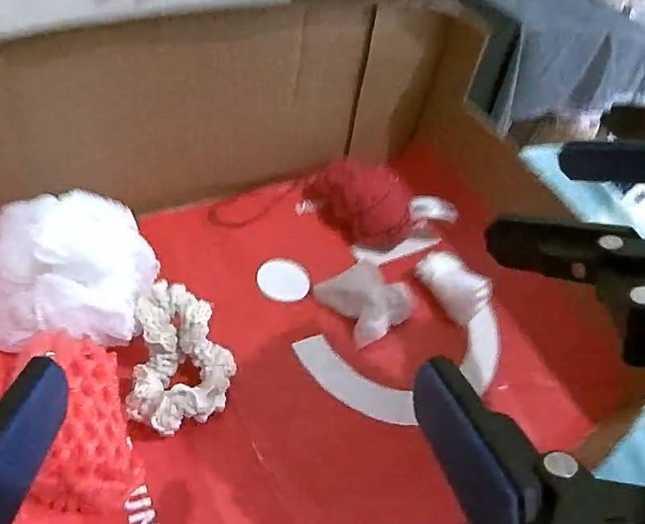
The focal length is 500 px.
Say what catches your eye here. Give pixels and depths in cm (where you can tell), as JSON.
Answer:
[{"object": "white mesh bath pouf", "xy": [65, 270]}, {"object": "coral knitted pouch", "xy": [85, 412], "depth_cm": 17.3}, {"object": "cream crocheted scrunchie", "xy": [178, 368], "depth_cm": 23.8}]

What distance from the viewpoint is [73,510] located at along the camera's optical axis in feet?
0.587

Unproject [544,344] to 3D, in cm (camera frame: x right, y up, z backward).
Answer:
(14.4, -5.4, -29.6)

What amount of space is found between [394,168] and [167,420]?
0.261 metres

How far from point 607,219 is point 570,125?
0.965 meters

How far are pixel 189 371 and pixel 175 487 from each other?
6.0 cm

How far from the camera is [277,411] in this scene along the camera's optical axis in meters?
0.240

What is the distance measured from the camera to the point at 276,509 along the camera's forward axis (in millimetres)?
208

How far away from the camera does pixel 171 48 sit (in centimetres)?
22.9

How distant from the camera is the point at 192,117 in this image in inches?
10.57

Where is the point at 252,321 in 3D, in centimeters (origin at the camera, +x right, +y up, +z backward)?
(-3.8, -3.3, -27.2)

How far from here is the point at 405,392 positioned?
0.262 m

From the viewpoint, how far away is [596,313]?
272 millimetres

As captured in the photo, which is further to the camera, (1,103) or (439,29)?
(439,29)

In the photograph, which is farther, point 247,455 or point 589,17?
point 589,17

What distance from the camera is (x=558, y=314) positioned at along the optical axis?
0.295m

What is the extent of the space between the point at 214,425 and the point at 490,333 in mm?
176

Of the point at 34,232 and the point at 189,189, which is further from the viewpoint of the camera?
the point at 189,189
